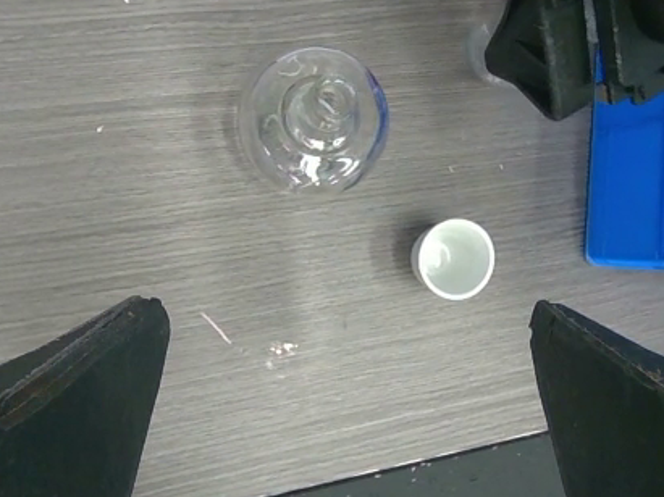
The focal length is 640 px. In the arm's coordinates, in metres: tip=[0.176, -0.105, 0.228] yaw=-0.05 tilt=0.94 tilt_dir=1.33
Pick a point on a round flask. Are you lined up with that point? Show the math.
Round flask: at (312, 121)
Going straight down, the gripper lands at: (254, 280)
Gap right in the picture ≈ 0.021 m
Gap up in the picture ≈ 0.079 m
Picture right, in the arm's axes = (cos(yaw), sin(yaw)) = (cos(-0.05), sin(-0.05)) = (0.999, -0.050)
Picture up, in the arm's axes = (-sin(yaw), cos(yaw)) = (0.050, 0.999)
Move = gap right × picture right + gap up × picture up = 0.021 × (0.999, -0.050) + 0.079 × (0.050, 0.999) = (0.025, 0.078) m
Target = tip + move = (0.176, -0.105) + (0.025, 0.078) = (0.201, -0.027) m
Distance to move = √(0.025² + 0.078²) = 0.082 m
Lined up (within 0.02 m)? 0.082 ≥ 0.02, so no
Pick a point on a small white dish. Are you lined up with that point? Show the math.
Small white dish: at (454, 257)
Going straight down, the gripper lands at: (254, 280)
Gap right in the picture ≈ 0.111 m
Gap up in the picture ≈ 0.014 m
Picture right, in the arm's axes = (cos(yaw), sin(yaw)) = (cos(-0.05), sin(-0.05)) = (0.999, -0.050)
Picture up, in the arm's axes = (-sin(yaw), cos(yaw)) = (0.050, 0.999)
Move = gap right × picture right + gap up × picture up = 0.111 × (0.999, -0.050) + 0.014 × (0.050, 0.999) = (0.112, 0.008) m
Target = tip + move = (0.176, -0.105) + (0.112, 0.008) = (0.288, -0.097) m
Distance to move = √(0.112² + 0.008²) = 0.112 m
Lined up (within 0.02 m)? 0.112 ≥ 0.02, so no
